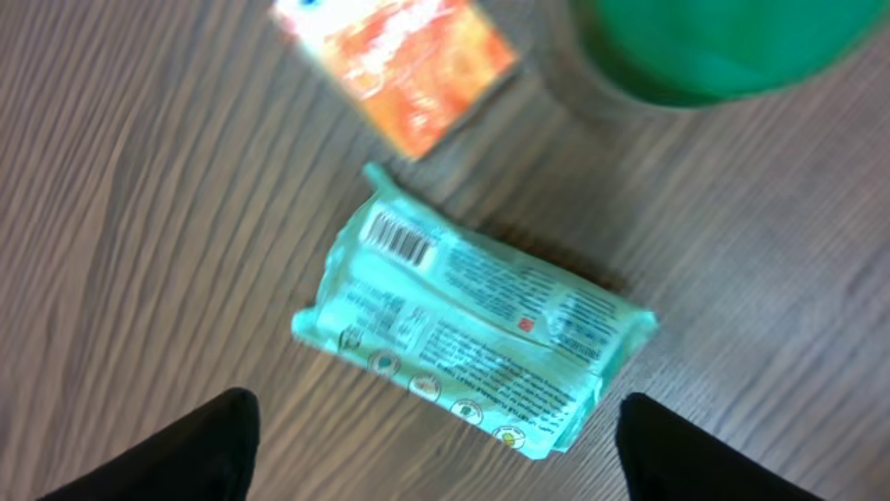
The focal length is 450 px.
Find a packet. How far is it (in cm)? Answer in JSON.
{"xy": [495, 334], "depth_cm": 17.3}
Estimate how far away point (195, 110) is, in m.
0.188
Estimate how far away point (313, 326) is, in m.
0.185
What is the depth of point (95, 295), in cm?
21.1
